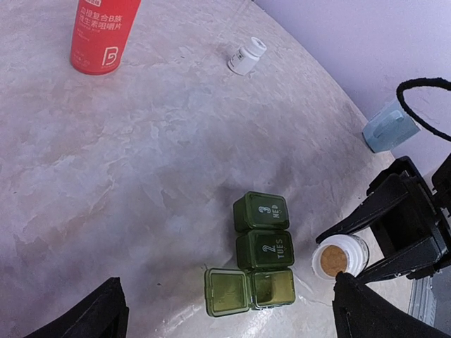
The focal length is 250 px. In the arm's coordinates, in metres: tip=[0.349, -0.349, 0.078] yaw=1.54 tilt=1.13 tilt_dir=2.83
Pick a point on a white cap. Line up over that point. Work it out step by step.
White cap: at (257, 48)
Going straight down, the gripper lands at: (176, 301)
Gap right in the image ≈ 0.058 m
Gap up in the image ≈ 0.272 m
Image right, in the arm's axes = (cos(yaw), sin(yaw)) = (cos(1.54), sin(1.54)) = (0.031, 1.000)
Image up, in the arm's axes = (-sin(yaw), cos(yaw)) = (-1.000, 0.031)
Move = gap right × image right + gap up × image up = 0.058 × (0.031, 1.000) + 0.272 × (-1.000, 0.031) = (-0.270, 0.066) m
Target = tip + move = (0.349, -0.349) + (-0.270, 0.066) = (0.079, -0.283) m
Distance to move = √((-0.270)² + 0.066²) = 0.278 m
Lined up before moving (within 0.02 m)? 0.278 ≥ 0.02, so no
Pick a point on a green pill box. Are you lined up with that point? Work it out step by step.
Green pill box: at (258, 210)
Going straight down, the gripper lands at: (176, 301)
Gap right in the image ≈ 0.050 m
Gap up in the image ≈ 0.066 m
Image right, in the arm's axes = (cos(yaw), sin(yaw)) = (cos(1.54), sin(1.54)) = (0.031, 1.000)
Image up, in the arm's axes = (-sin(yaw), cos(yaw)) = (-1.000, 0.031)
Move = gap right × image right + gap up × image up = 0.050 × (0.031, 1.000) + 0.066 × (-1.000, 0.031) = (-0.064, 0.052) m
Target = tip + move = (0.349, -0.349) + (-0.064, 0.052) = (0.285, -0.297) m
Distance to move = √((-0.064)² + 0.052²) = 0.082 m
Lined up (within 0.02 m)? 0.082 ≥ 0.02, so no
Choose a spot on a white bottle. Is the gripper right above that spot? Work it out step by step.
White bottle: at (246, 58)
Going straight down, the gripper lands at: (176, 301)
Gap right in the image ≈ 0.053 m
Gap up in the image ≈ 0.271 m
Image right, in the arm's axes = (cos(yaw), sin(yaw)) = (cos(1.54), sin(1.54)) = (0.031, 1.000)
Image up, in the arm's axes = (-sin(yaw), cos(yaw)) = (-1.000, 0.031)
Move = gap right × image right + gap up × image up = 0.053 × (0.031, 1.000) + 0.271 × (-1.000, 0.031) = (-0.269, 0.061) m
Target = tip + move = (0.349, -0.349) + (-0.269, 0.061) = (0.080, -0.288) m
Distance to move = √((-0.269)² + 0.061²) = 0.276 m
Lined up (within 0.02 m)? 0.276 ≥ 0.02, so no
